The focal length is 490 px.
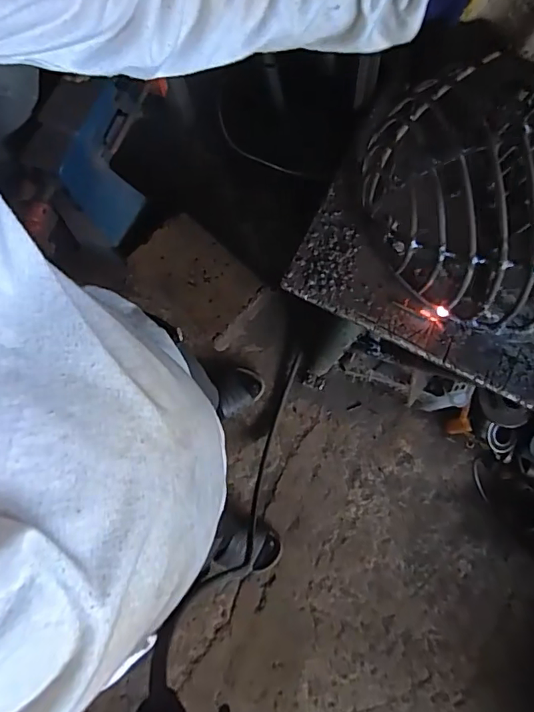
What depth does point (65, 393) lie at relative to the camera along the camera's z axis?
0.261 meters

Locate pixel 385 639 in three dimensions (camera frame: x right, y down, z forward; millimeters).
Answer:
(271, 622, 1191)

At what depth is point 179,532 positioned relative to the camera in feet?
1.026

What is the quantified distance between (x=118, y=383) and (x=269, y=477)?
1001 mm

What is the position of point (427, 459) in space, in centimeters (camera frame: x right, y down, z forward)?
(39.8, 24.7, 123.4)

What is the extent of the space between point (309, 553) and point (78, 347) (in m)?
1.069

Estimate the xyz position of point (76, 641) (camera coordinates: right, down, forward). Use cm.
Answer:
(-8.9, 13.2, 26.4)

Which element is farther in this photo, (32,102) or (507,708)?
(507,708)

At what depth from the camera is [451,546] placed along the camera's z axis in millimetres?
1212

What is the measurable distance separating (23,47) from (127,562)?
0.255m

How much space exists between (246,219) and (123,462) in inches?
42.11

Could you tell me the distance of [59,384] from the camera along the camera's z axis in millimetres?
260

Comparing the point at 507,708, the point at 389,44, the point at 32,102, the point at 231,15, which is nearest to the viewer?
the point at 231,15

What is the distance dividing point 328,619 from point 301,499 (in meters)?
0.261

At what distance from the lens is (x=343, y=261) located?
391mm

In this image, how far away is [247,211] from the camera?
1256 millimetres

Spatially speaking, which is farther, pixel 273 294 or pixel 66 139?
pixel 273 294

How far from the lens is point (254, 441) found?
1.252m

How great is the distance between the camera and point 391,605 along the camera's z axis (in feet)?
3.935

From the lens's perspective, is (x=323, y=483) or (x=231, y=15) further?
(x=323, y=483)

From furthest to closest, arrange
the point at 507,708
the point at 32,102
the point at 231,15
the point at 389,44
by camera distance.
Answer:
the point at 507,708, the point at 32,102, the point at 389,44, the point at 231,15

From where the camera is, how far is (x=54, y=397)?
0.256 meters

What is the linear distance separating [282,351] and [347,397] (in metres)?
0.207
